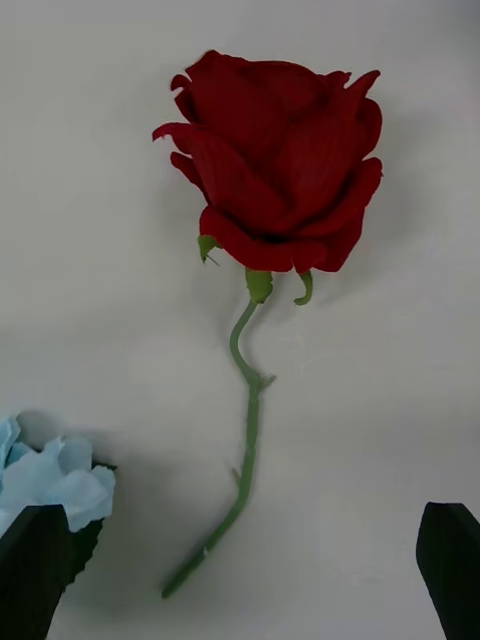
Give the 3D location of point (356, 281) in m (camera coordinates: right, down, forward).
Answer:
(0.055, -0.018, 0.188)

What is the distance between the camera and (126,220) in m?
0.200

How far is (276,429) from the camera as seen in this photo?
0.213m

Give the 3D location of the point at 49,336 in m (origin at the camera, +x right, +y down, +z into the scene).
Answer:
(-0.108, 0.010, 0.223)

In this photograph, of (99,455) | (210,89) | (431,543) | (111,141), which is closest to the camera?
(431,543)

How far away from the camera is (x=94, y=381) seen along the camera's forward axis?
0.224m

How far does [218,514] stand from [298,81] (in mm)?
221

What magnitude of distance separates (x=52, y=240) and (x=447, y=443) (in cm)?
23.1

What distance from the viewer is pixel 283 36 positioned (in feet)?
0.556

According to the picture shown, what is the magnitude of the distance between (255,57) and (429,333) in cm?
14.9

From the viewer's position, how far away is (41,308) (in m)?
0.219

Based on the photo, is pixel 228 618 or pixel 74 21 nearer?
pixel 74 21

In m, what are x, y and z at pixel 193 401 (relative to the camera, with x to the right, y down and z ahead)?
(-0.026, 0.045, 0.217)

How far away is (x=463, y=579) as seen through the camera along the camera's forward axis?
0.080m

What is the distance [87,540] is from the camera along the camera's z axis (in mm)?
198

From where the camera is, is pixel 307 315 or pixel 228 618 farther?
pixel 228 618

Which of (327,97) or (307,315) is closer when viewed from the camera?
(327,97)

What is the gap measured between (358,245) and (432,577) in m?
0.134

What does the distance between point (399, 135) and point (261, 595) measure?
0.871ft

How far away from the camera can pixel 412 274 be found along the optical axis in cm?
18.3

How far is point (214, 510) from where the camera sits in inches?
9.10

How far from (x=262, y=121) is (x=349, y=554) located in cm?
22.7

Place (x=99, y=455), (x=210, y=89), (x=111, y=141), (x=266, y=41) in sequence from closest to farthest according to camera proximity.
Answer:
(x=210, y=89)
(x=266, y=41)
(x=111, y=141)
(x=99, y=455)
